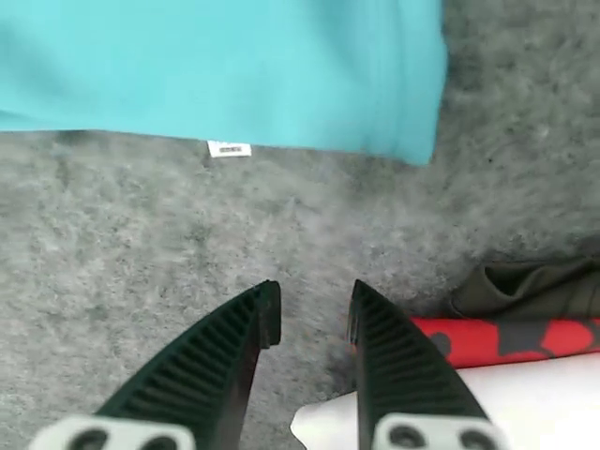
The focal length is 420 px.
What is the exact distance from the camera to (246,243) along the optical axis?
166 mm

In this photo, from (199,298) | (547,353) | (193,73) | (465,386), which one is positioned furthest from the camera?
(199,298)

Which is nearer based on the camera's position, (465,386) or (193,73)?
(465,386)

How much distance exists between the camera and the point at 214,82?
4.37 inches

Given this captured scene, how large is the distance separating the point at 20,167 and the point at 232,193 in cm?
7.8

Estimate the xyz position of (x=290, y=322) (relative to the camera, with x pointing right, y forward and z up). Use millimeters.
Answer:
(-8, 183, -42)

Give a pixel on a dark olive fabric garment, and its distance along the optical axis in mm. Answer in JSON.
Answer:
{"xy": [535, 290], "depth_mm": 157}

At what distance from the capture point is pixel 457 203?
15.5 cm

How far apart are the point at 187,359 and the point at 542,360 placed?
0.403 feet

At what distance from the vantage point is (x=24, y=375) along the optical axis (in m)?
0.202

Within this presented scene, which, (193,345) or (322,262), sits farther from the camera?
(322,262)

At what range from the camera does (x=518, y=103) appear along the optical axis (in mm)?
139

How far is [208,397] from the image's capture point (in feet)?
0.280

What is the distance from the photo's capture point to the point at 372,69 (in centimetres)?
10.4

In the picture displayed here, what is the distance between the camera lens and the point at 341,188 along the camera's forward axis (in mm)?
154

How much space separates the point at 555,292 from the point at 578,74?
0.245 feet

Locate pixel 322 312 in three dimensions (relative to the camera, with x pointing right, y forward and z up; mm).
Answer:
(6, 180, -37)

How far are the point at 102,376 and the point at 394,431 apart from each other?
172 millimetres
